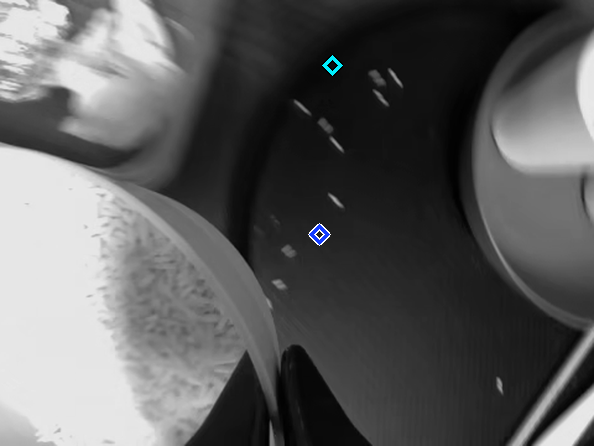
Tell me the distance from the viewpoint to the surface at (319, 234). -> About 26.7 cm
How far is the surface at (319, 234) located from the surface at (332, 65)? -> About 11.3 cm
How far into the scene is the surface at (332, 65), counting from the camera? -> About 26.9 cm
